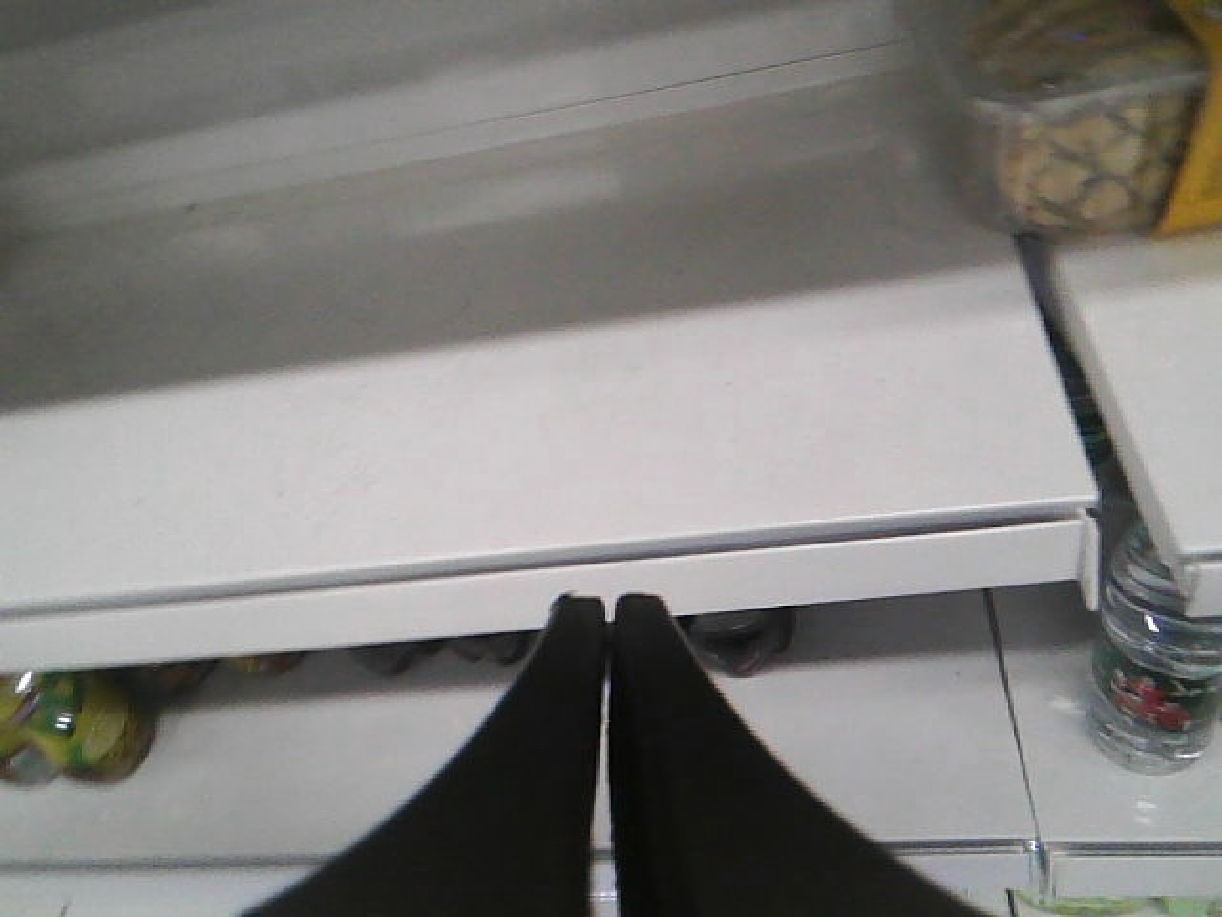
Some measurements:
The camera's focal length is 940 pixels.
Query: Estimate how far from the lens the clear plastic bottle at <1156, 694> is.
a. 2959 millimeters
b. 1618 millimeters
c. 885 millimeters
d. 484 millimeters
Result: d
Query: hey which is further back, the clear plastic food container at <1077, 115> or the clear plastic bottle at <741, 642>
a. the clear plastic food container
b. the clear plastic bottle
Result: b
